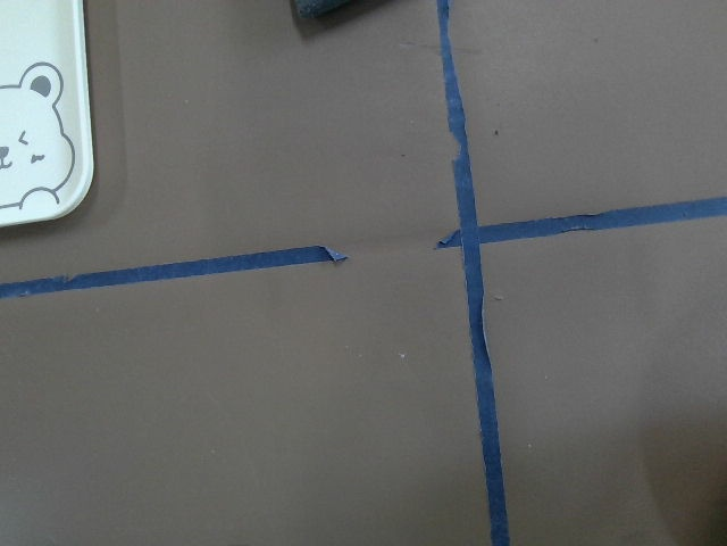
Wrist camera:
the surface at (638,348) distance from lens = 0.284 m
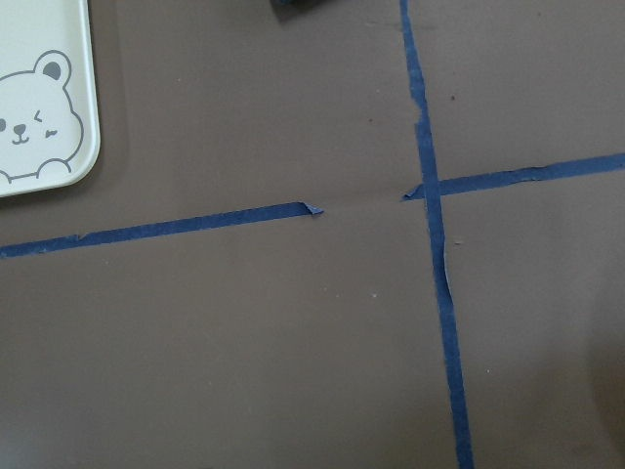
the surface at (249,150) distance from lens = 0.321 m
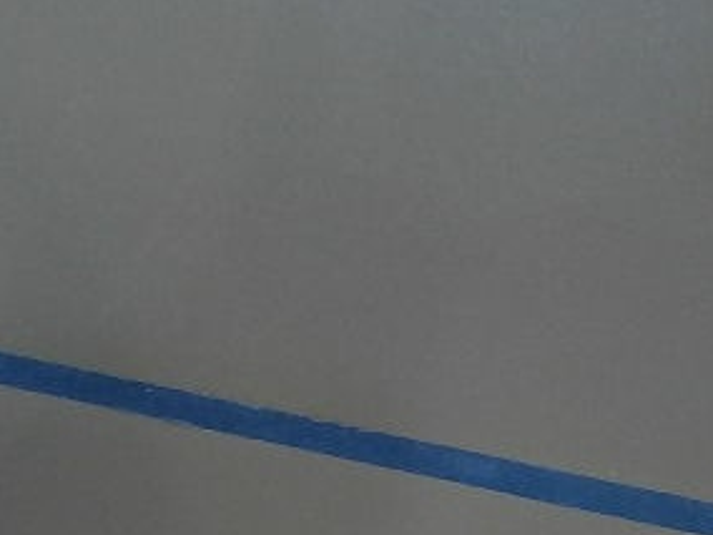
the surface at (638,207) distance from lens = 0.341 m
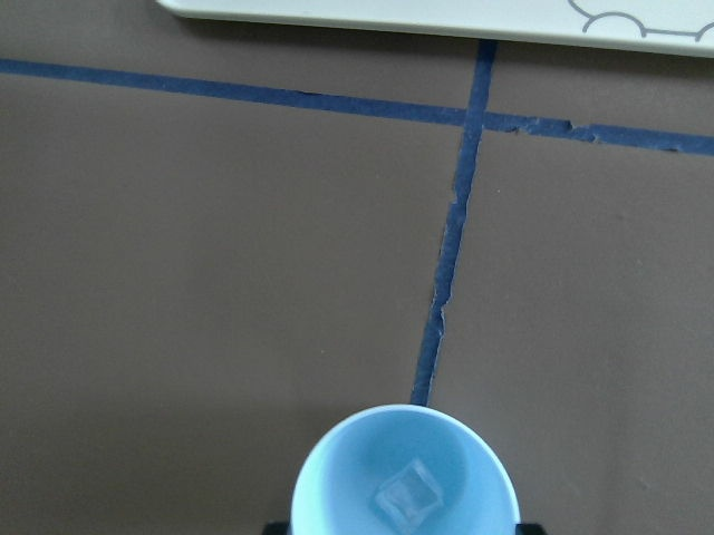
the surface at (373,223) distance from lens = 0.277 m
